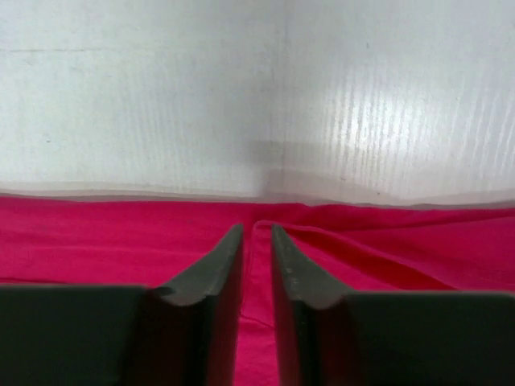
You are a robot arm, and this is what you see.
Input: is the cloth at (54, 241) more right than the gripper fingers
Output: no
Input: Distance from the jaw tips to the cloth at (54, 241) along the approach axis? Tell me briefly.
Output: The axial distance from the jaws to the cloth at (54, 241) is 3.9 cm.
